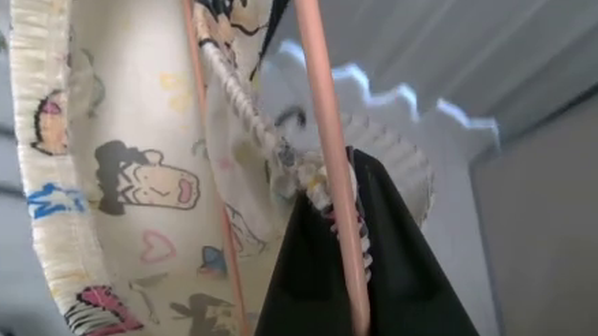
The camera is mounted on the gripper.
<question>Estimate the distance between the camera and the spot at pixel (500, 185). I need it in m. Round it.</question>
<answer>1.5 metres</answer>
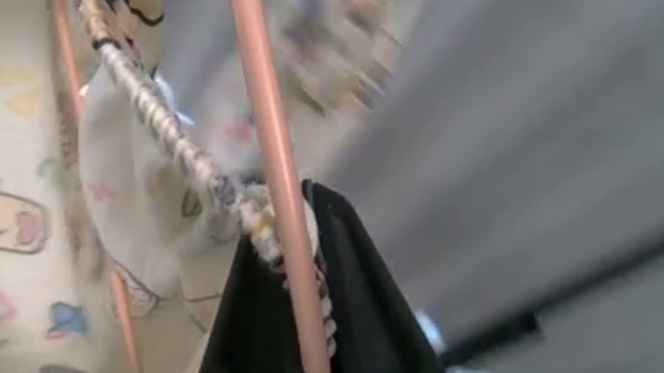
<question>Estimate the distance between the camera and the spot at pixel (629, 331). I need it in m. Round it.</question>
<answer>1.3 metres</answer>
